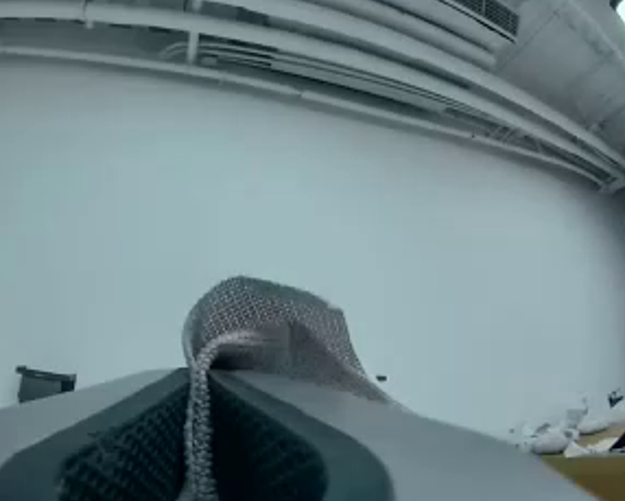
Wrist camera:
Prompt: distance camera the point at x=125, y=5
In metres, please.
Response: 1.08

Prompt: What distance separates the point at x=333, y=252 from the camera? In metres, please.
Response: 1.64

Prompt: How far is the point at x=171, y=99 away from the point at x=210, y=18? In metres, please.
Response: 0.47

